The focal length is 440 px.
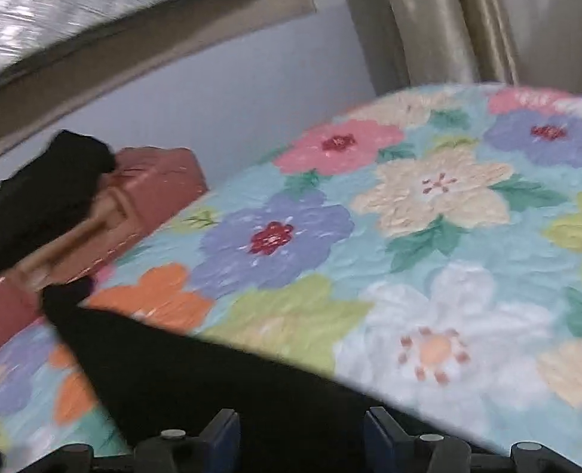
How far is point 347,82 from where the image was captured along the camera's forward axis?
1.159m

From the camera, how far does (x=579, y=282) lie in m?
0.256

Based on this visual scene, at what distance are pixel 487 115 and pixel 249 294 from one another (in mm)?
375

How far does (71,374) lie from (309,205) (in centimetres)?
27.8

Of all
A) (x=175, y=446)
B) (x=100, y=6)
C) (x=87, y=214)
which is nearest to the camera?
(x=175, y=446)

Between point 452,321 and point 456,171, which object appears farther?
point 456,171

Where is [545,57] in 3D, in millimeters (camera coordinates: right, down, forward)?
(683, -530, 1019)

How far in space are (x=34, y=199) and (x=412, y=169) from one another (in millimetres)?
461

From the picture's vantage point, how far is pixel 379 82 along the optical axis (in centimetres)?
121.8

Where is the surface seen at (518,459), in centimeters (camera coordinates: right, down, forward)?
(4.7, 4.4, 7.4)

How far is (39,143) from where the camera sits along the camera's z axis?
0.708 metres

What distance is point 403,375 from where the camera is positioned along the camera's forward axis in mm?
242

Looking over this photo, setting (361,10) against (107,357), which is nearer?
(107,357)

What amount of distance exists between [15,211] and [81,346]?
0.844ft

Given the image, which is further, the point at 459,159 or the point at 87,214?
the point at 87,214

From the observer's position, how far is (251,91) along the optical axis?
97.8 centimetres

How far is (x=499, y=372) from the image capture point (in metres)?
0.222

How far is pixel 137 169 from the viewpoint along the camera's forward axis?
0.595 m

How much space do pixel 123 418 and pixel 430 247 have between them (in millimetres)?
260

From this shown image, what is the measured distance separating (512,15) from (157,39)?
0.921 m

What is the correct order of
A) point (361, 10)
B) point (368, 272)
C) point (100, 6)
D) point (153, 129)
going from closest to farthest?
point (368, 272) → point (100, 6) → point (153, 129) → point (361, 10)

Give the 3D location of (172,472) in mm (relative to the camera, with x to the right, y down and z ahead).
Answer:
(-22, 43, 72)

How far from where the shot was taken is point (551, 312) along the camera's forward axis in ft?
0.803
